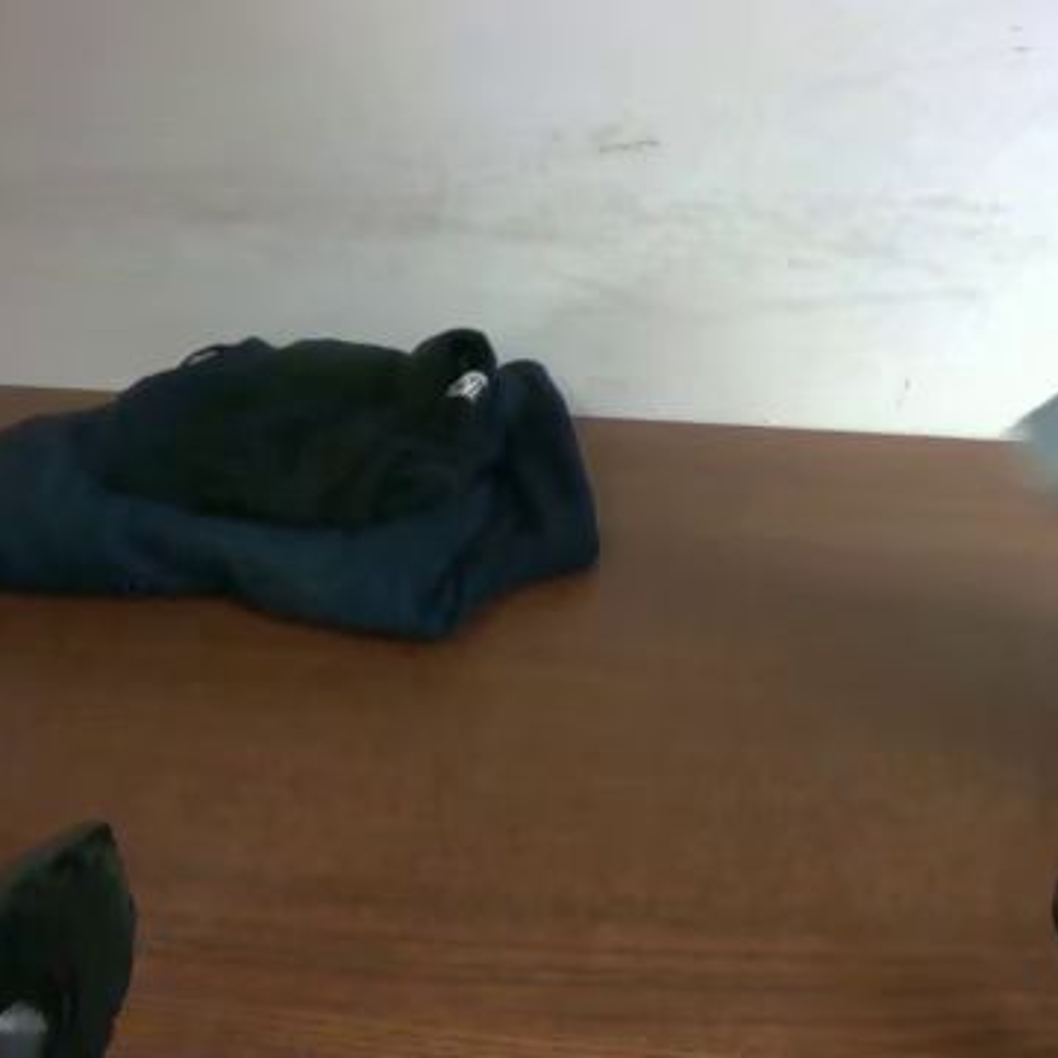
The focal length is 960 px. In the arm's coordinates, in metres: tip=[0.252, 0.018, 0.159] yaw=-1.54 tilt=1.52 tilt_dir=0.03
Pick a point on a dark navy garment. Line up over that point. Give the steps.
Dark navy garment: pixel (16, 524)
Going straight down, the gripper lands: below the picture
Error right in the picture: about -0.250 m
Error up in the picture: about 0.293 m
Picture right, in the arm's axes = (cos(yaw), sin(yaw)) = (cos(-1.54), sin(-1.54)) = (0.031, -1.000)
Picture up, in the arm's axes = (-sin(yaw), cos(yaw)) = (1.000, 0.031)
Move = error right * picture right + error up * picture up = -0.250 * (0.031, -1.000) + 0.293 * (1.000, 0.031) = (0.285, 0.259) m
Goal = tip + move = (0.252, 0.018) + (0.285, 0.259) = (0.537, 0.277) m
Length of the move = sqrt(0.285^2 + 0.259^2) = 0.385 m
Already lined up (within 0.02 m)? 0.385 >= 0.02, so no
